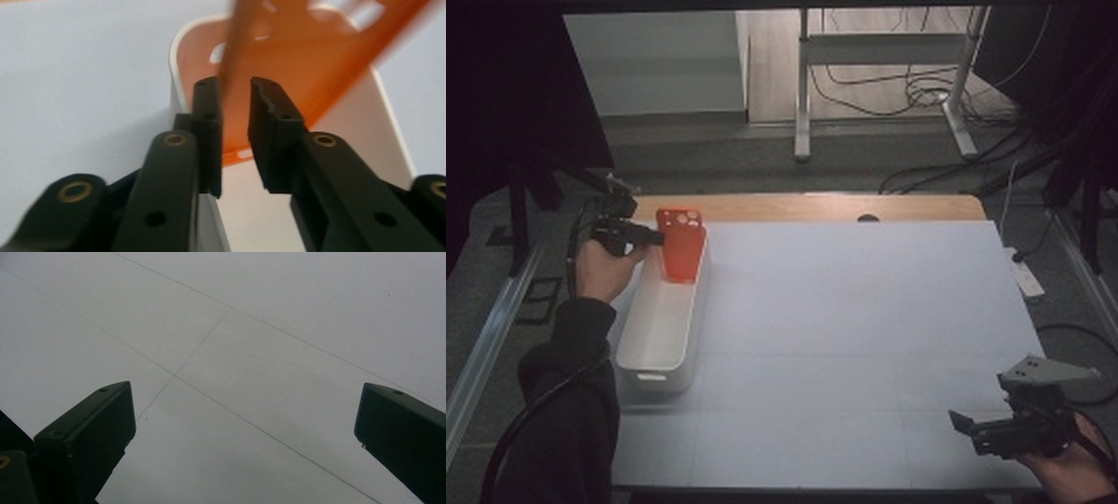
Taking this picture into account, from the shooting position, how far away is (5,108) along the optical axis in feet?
0.56

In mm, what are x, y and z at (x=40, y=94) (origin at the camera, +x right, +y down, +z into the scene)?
(-124, -21, 179)

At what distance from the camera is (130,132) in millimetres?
188

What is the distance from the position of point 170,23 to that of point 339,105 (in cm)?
14.2

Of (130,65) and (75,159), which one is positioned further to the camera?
(130,65)

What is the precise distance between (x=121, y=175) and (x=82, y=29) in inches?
4.44

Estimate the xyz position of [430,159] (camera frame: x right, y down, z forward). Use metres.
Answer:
(0.184, 0.030, 0.242)

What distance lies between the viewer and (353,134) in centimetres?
15.1

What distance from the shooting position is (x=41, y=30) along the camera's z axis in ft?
0.62

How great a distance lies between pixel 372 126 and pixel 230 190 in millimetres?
101

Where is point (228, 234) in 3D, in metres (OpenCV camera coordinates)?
(0.003, 0.075, 0.187)

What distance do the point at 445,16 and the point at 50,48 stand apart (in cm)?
37.6

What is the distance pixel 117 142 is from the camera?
7.25 inches

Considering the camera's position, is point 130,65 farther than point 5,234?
Yes

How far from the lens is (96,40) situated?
0.646 ft

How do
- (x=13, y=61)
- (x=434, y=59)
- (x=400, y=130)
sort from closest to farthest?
(x=13, y=61), (x=400, y=130), (x=434, y=59)

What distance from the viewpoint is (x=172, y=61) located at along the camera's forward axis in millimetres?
108

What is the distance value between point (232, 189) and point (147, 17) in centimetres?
14.8

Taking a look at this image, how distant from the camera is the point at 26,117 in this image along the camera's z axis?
17.4 centimetres

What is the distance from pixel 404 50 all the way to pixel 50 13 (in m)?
0.31

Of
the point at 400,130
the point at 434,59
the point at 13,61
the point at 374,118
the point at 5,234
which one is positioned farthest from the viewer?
the point at 434,59

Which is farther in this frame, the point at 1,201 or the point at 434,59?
the point at 434,59

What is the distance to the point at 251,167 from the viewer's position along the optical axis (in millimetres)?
201
